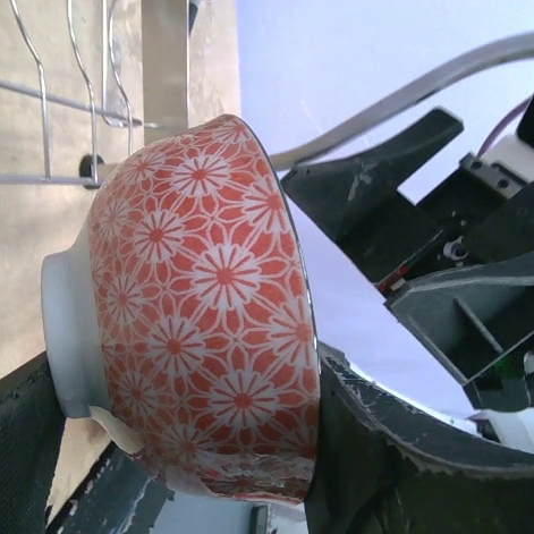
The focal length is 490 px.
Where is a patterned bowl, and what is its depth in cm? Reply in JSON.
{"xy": [178, 318], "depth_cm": 9.6}
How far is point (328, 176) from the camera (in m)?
0.26
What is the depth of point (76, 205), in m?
0.32
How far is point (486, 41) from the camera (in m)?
0.58
